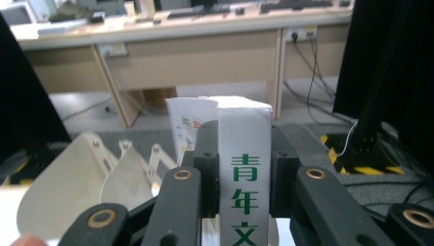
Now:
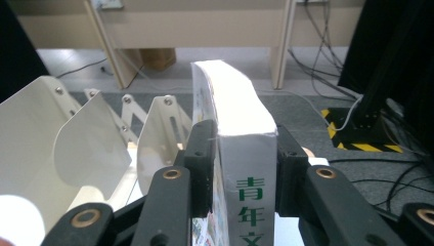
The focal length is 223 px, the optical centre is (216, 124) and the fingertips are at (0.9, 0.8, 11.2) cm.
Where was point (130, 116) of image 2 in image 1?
[157, 162]
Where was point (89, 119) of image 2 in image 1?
[125, 168]
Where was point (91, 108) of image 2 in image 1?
[125, 158]
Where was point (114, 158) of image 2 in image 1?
[139, 200]
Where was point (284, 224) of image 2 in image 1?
out of view
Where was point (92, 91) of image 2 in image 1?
[125, 144]
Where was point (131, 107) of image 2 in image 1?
[159, 155]
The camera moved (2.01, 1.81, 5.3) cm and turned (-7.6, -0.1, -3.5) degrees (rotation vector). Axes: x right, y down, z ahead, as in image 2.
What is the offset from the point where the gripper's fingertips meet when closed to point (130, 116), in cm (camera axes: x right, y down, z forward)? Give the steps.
Match in image 1: (157, 162)
Lens distortion: small
Without the rotation = (157, 162) rotated by (7.6, 0.1, 3.5) degrees = (157, 128)
Shift in x = 157 - 130 = 27 px
Pixels from centre = 157 - 216 = -59 px
Depth = (focal length * move right - pixels from centre * move ahead) / shift = (223 * 2.01 - (-59) * 5.3) / 27 = (448.23 - (-312.7)) / 27 = 760.93 / 27 = 28.2 cm
Right of the camera = (x - centre x) * depth / focal length = (130 - 216) * 28.2 / 223 = -10.9 cm
Down from the camera = (y - centre y) * depth / focal length = (116 - 124) * 28.2 / 223 = -1.0 cm
Offset = (right, down, depth) - fingertips = (-10.9, -1.0, 28.2) - (0.9, 0.8, 11.2) = (-11.8, -1.8, 17.0) cm
If I closed now, would that point be between the fingertips? no
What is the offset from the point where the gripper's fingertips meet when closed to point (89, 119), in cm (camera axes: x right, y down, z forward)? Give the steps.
Match in image 1: (125, 168)
Lens distortion: small
Without the rotation = (125, 168) rotated by (7.6, 0.1, 3.5) degrees = (125, 132)
Shift in x = 125 - 89 = 36 px
Pixels from centre = 125 - 216 = -91 px
Depth = (focal length * move right - pixels from centre * move ahead) / shift = (223 * 2.01 - (-91) * 5.3) / 36 = (448.23 - (-482.3)) / 36 = 930.53 / 36 = 25.8 cm
Right of the camera = (x - centre x) * depth / focal length = (89 - 216) * 25.8 / 223 = -14.7 cm
Down from the camera = (y - centre y) * depth / focal length = (119 - 124) * 25.8 / 223 = -0.6 cm
Offset = (right, down, depth) - fingertips = (-14.7, -0.6, 25.8) - (0.9, 0.8, 11.2) = (-15.6, -1.4, 14.6) cm
If I closed now, would that point be between the fingertips? no
